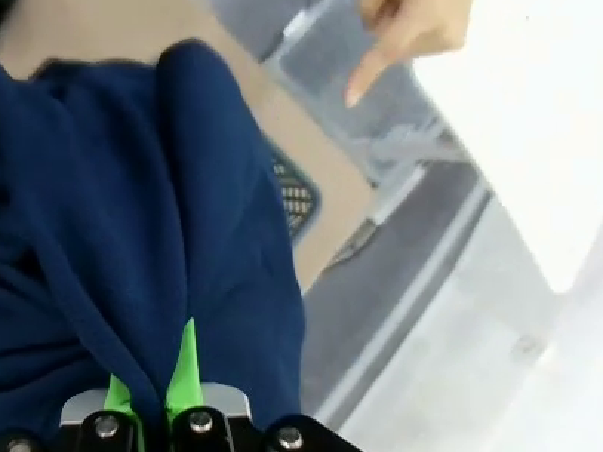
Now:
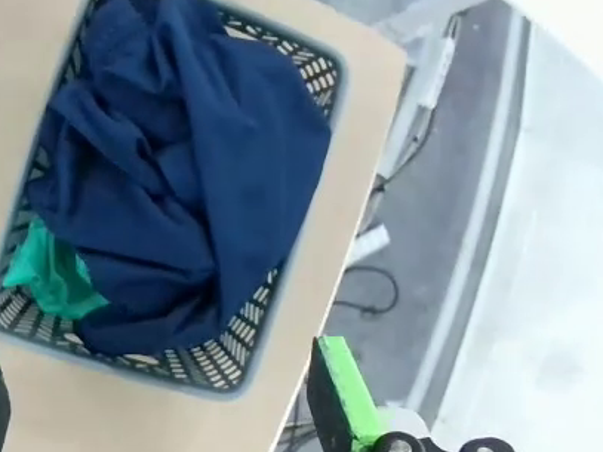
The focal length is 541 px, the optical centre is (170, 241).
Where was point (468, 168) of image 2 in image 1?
[392, 289]
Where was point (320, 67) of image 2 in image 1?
[300, 194]
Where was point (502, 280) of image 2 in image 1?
[387, 398]
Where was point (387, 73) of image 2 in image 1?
[350, 206]
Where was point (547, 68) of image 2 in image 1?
[497, 226]
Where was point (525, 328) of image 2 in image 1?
[393, 447]
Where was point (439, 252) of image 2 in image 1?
[338, 354]
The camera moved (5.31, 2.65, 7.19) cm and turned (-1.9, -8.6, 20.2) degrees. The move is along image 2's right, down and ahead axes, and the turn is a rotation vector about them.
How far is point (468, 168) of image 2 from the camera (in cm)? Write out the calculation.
Match in image 1: (392, 289)
Lens distortion: too large to triangulate
Depth by eye ~ 158.5 cm
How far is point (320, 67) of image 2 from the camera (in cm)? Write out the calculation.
Match in image 1: (300, 194)
Lens distortion: too large to triangulate
Depth by eye ~ 43.6 cm
